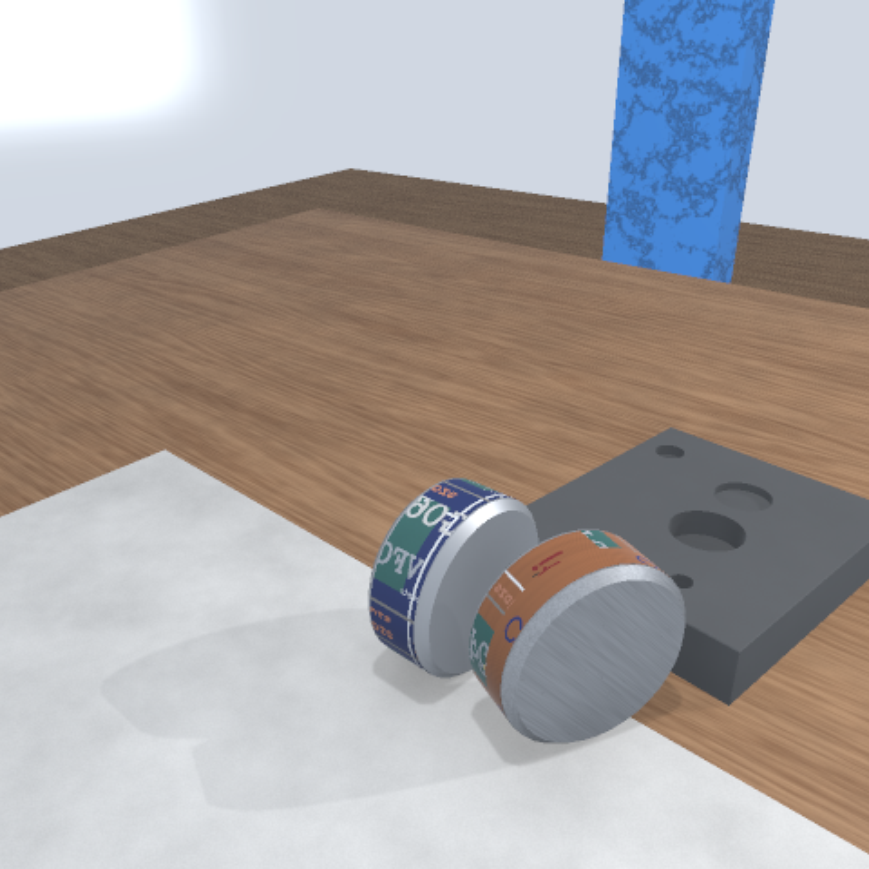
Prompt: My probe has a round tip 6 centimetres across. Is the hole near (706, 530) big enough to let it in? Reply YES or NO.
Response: NO.

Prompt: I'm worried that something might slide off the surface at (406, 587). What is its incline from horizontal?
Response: 65 degrees.

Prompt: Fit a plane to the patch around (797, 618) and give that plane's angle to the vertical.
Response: 0 degrees.

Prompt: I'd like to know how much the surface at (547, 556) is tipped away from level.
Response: 18 degrees.

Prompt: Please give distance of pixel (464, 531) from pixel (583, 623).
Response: 6 centimetres.

